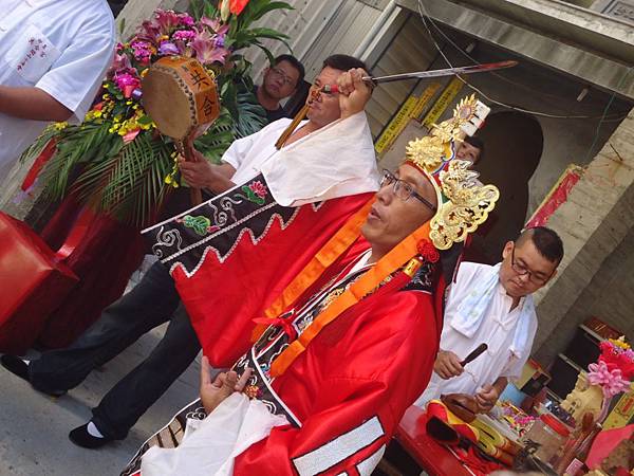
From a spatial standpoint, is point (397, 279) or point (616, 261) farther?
point (616, 261)

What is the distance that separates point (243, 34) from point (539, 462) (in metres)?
3.86

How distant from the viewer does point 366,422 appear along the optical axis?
6.44 feet

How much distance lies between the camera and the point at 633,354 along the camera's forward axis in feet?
9.74

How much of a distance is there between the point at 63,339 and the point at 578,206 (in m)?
4.53

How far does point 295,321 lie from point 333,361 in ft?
0.98

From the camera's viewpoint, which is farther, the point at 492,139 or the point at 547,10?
the point at 492,139

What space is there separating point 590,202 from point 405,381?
198 inches

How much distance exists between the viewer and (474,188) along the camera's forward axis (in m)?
2.28

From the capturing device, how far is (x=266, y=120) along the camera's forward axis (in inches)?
220

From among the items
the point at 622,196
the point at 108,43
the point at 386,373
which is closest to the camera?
the point at 386,373

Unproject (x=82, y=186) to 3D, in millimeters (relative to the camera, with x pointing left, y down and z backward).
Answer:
(1364, -299, -4250)

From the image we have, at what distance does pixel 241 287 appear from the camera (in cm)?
280

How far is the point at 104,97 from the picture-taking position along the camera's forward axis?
434cm

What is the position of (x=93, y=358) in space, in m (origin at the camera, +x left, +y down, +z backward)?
(1.13, 0.61, -3.70)

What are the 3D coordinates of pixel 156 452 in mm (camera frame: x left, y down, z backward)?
(486, 650, -2215)

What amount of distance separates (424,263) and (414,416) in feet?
3.03

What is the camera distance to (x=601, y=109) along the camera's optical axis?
25.6 ft

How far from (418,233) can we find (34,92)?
5.32 feet

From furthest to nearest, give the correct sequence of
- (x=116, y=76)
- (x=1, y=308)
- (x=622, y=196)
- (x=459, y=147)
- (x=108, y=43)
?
(x=622, y=196), (x=116, y=76), (x=1, y=308), (x=108, y=43), (x=459, y=147)

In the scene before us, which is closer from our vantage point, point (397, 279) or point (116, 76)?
point (397, 279)

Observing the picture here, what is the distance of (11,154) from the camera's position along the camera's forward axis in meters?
3.04

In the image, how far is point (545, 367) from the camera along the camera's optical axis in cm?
742
